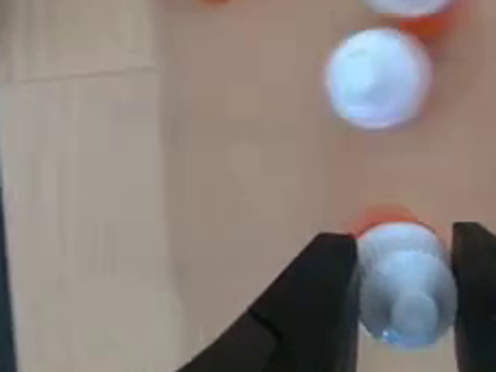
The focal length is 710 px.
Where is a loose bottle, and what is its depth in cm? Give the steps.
Position in the image: (375, 77)
Opposite edges: (325, 79), (431, 79)
Span in pixels = 431 - 325 = 106 px
Real span ≈ 1.9 cm
Distance = focal length × real span / span in pixels = 710 × 1.9 / 106 = 12.7 cm
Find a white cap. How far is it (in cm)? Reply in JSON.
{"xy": [403, 283], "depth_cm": 9.0}
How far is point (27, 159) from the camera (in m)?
0.18
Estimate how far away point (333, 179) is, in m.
0.16
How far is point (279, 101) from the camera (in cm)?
16.2
